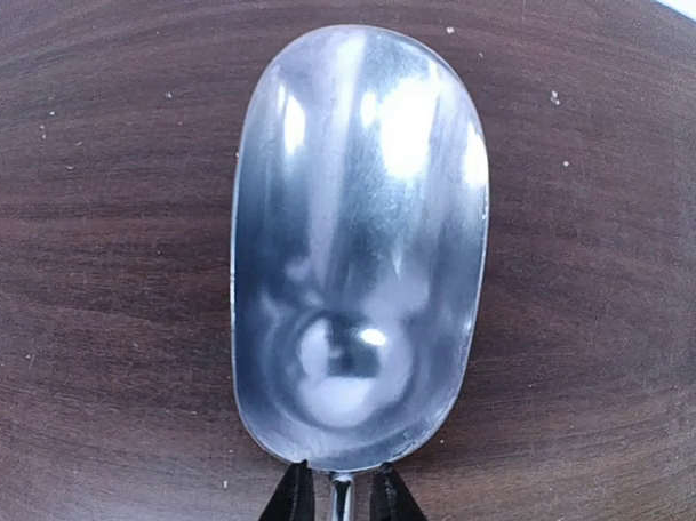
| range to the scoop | 0.108 metres |
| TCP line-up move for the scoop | 0.005 metres to the right, then 0.052 metres up |
